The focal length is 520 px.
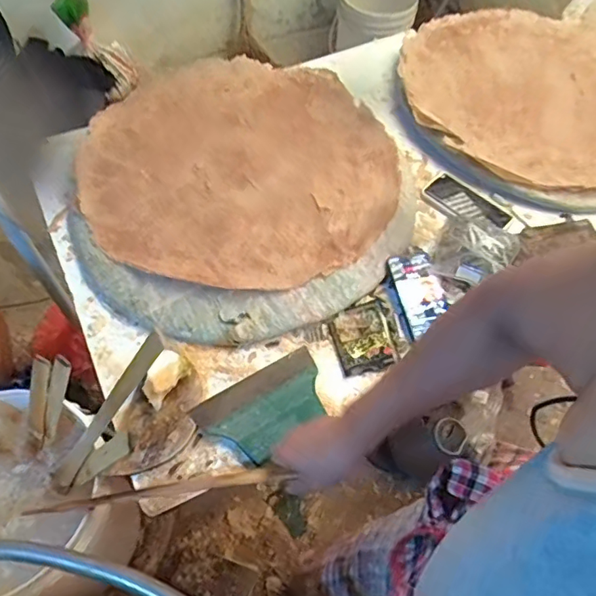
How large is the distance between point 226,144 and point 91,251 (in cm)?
34.2

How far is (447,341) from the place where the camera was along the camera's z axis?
0.447 m

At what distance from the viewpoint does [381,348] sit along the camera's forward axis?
80.4 cm

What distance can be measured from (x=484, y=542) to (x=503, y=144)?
911 mm

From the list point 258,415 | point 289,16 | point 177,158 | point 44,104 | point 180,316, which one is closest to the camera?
point 258,415

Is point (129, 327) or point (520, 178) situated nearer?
point (129, 327)

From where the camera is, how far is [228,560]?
3.303ft

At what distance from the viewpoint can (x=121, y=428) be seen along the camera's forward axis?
73.5cm

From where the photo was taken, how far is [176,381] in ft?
2.416

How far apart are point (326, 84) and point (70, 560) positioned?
0.980m

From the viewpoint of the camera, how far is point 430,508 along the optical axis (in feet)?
1.580

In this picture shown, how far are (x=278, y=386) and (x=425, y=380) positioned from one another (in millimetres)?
329

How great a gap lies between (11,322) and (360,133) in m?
1.155

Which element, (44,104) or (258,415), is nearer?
(258,415)

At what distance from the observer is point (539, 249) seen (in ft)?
2.939

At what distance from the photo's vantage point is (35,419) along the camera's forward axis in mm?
763

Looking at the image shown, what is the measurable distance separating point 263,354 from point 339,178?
392 mm

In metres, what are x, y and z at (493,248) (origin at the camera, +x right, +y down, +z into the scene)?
(0.329, -0.084, 0.880)

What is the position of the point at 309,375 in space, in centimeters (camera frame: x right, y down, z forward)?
(1.7, 11.6, 78.1)

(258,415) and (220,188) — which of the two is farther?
(220,188)

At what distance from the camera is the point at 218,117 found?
107.5cm

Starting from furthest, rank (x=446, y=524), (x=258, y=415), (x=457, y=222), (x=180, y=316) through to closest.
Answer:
(x=457, y=222)
(x=180, y=316)
(x=258, y=415)
(x=446, y=524)

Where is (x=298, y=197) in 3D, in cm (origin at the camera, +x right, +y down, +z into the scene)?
(0.1, -18.6, 96.1)
